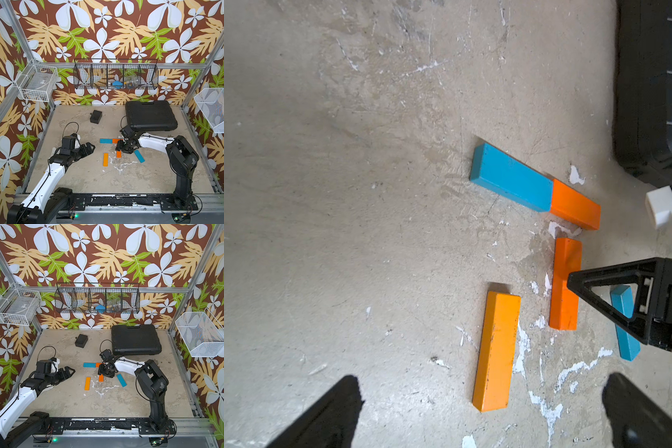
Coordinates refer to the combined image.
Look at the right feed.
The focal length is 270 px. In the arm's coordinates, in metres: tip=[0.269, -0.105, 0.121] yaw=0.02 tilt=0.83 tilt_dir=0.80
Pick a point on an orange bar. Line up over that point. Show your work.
Orange bar: at (574, 205)
Spot straight below the gripper: (384, 328)
Offset right in the picture ≈ 0.194 m
Offset up in the picture ≈ 0.096 m
Picture right, in the arm's axes = (cos(yaw), sin(yaw)) = (cos(0.02), sin(0.02)) = (1.000, 0.020)
Picture up, in the arm's axes = (-sin(yaw), cos(yaw)) = (-0.020, 1.000)
Move = offset right × picture right + offset up × picture up = 0.194 × (1.000, 0.020) + 0.096 × (-0.020, 1.000) = (0.192, 0.100) m
Goal = tip + move = (0.269, -0.105) + (0.192, 0.100) = (0.461, -0.005) m
Distance to move = √(0.192² + 0.100²) = 0.216 m
Lined up before the move (within 0.02 m)? 0.216 ≥ 0.02, so no
